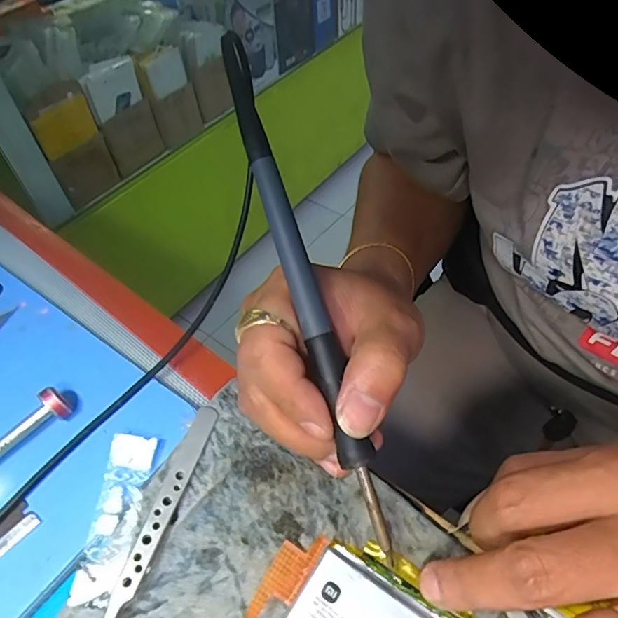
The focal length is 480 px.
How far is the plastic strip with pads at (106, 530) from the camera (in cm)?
20.8
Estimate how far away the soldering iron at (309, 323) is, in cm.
20.6
